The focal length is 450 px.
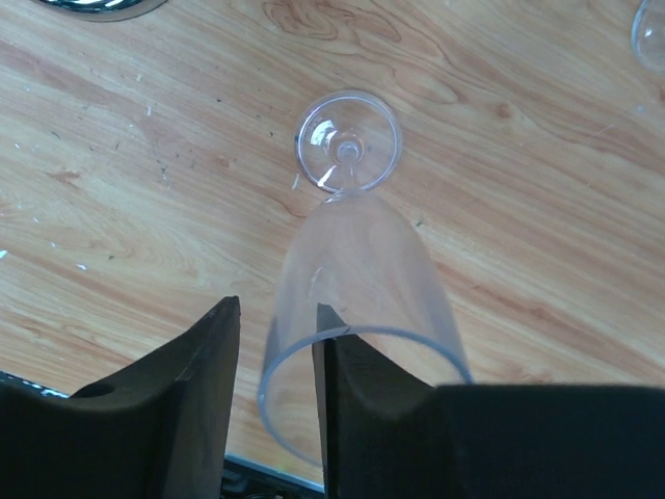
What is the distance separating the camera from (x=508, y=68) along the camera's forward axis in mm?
277

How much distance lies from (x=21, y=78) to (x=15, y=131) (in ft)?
0.118

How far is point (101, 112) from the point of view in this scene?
0.905 feet

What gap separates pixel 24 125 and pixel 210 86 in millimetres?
129

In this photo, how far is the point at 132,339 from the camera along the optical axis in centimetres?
35.5

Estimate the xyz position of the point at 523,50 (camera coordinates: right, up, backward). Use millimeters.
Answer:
(112, 118, -273)

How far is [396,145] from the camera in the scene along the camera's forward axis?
0.295 metres

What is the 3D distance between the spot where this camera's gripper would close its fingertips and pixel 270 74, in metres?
0.178

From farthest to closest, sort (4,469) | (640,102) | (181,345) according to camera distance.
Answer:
(640,102), (181,345), (4,469)

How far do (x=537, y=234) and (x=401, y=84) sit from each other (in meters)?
0.145

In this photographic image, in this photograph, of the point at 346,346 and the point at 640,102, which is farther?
the point at 640,102

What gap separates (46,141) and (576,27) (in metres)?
0.338

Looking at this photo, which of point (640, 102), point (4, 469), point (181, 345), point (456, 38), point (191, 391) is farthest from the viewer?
point (640, 102)

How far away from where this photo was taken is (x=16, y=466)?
0.032 metres

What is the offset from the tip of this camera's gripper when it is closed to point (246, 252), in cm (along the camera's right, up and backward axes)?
(-4.4, 1.7, -17.7)

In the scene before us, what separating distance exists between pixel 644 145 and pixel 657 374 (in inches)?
7.96

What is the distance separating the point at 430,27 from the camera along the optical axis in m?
0.265

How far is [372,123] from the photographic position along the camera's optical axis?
0.945 feet

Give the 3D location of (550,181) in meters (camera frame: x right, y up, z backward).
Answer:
(0.145, 0.046, -0.311)

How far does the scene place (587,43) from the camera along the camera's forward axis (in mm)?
273

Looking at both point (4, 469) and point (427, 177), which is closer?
point (4, 469)

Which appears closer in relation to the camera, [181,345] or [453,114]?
[181,345]

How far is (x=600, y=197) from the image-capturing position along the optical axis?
1.041 ft

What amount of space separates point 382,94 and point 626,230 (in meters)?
0.199

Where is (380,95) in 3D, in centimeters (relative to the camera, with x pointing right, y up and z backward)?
(2.9, 9.6, -28.0)

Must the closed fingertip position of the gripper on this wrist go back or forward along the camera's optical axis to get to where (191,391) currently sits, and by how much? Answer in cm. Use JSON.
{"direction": "back", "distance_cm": 7.4}

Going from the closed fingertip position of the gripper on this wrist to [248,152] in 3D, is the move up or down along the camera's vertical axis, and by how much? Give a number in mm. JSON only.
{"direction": "up", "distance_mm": 83}
